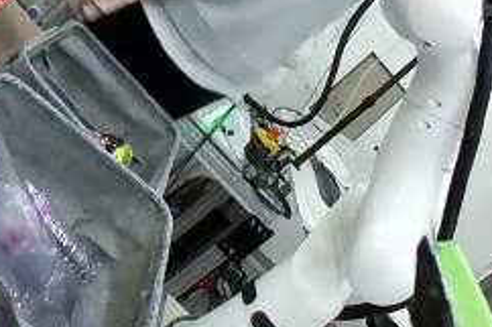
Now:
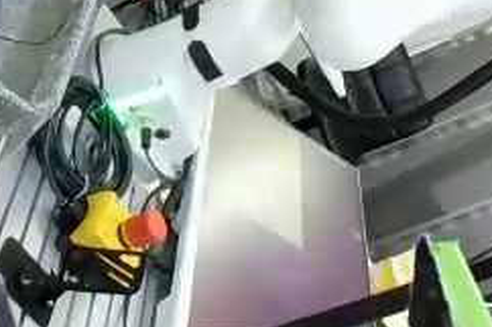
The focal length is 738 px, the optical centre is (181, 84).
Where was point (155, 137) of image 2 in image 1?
out of view
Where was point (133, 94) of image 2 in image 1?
out of view
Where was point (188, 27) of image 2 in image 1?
[247, 301]
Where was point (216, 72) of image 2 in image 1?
out of view
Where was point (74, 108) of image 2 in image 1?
out of view
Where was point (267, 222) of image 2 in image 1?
out of view
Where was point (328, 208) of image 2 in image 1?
out of view
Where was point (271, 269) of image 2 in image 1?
out of view
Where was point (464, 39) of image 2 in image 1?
out of view
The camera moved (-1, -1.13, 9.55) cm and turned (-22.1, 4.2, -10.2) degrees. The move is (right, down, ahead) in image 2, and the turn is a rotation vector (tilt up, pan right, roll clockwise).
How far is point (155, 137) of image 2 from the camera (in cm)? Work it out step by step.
Same point in image 1: out of view, so can't triangulate
Depth: about 97.3 cm
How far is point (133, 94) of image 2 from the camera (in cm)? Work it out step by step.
Same point in image 1: out of view, so can't triangulate
Depth: about 93.7 cm
